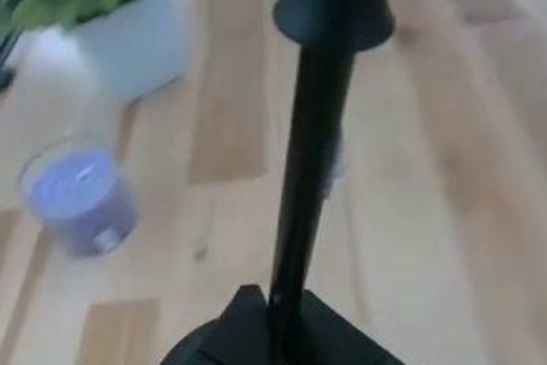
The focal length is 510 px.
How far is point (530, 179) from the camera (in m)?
0.25
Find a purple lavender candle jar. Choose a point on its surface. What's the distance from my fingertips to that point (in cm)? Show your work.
Where the fingertips would meet: pixel (276, 309), depth ≈ 10.9 cm
Purple lavender candle jar: pixel (76, 190), depth ≈ 26.5 cm
Ahead = object depth - fingertip depth = 26.5 - 10.9 = 15.6 cm
Right of the fingertips ≈ -8.9 cm
Down from the fingertips ≈ -3.5 cm
Straight-line distance = √(ahead² + right² + down²) = √(15.6² + (-8.9)² + (-3.5)²) = 18.3 cm
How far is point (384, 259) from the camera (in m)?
0.24
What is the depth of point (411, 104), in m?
0.30
